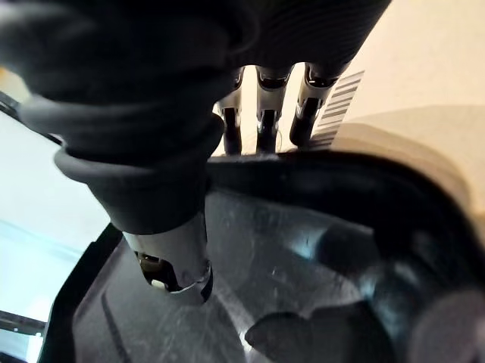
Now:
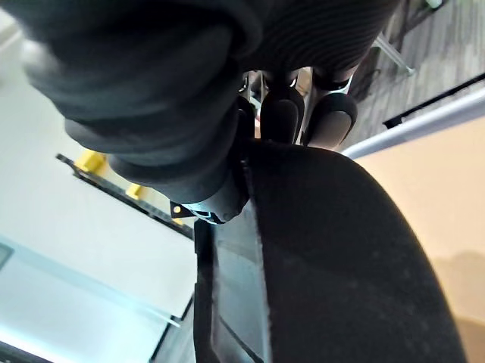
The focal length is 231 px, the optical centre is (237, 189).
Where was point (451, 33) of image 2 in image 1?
out of view
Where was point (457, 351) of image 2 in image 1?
on the gripper
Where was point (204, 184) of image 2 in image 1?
on the gripper
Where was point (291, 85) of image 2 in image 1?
on the gripper
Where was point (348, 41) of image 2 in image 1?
on the gripper
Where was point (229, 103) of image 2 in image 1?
on the gripper
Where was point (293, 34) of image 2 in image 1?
on the gripper
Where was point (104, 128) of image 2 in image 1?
on the gripper
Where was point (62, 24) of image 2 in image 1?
on the gripper
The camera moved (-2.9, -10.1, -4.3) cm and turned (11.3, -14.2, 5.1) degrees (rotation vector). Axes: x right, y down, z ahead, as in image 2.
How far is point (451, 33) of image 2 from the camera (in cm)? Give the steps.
In image 1: out of view, so can't triangulate
Depth by eye ≈ 104.9 cm
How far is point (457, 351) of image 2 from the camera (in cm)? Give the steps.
In image 1: it moves with the camera, so can't triangulate
Depth by eye ≈ 5.2 cm
